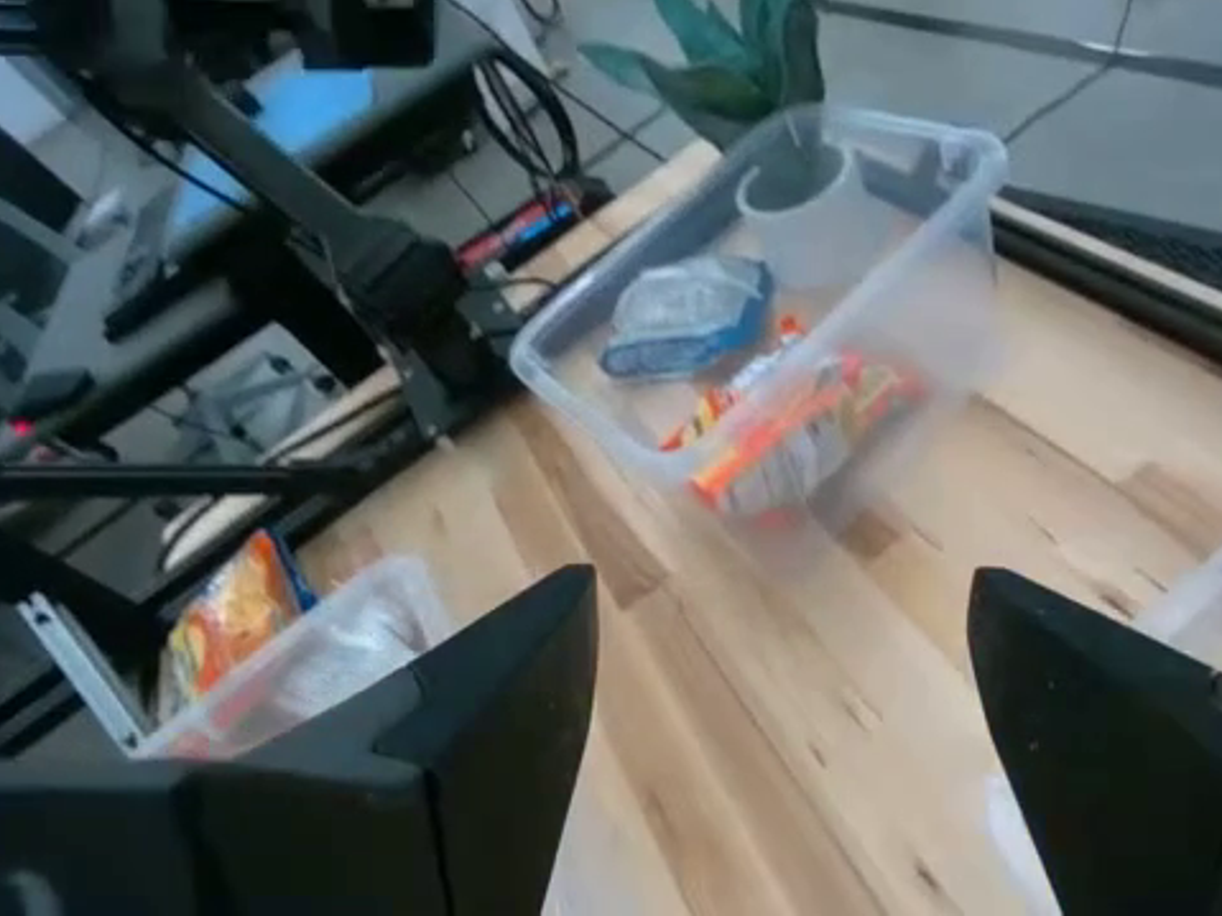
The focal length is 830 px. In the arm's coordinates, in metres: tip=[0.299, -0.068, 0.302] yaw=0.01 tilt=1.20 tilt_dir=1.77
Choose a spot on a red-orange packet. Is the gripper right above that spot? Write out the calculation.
Red-orange packet: pixel (789, 432)
Spot straight below the gripper: below the image
Offset right in the image ≈ -0.055 m
Offset up in the image ≈ 0.240 m
Image right, in the arm's axes = (cos(yaw), sin(yaw)) = (cos(0.01), sin(0.01)) = (1.000, 0.010)
Image up, in the arm's axes = (-sin(yaw), cos(yaw)) = (-0.010, 1.000)
Move = offset right × image right + offset up × image up = -0.055 × (1.000, 0.010) + 0.240 × (-0.010, 1.000) = (-0.057, 0.239) m
Goal = tip + move = (0.299, -0.068) + (-0.057, 0.239) = (0.242, 0.171) m
Length of the move = √((-0.057)² + 0.239²) = 0.246 m
Lined up (within 0.02 m)? 0.246 ≥ 0.02, so no
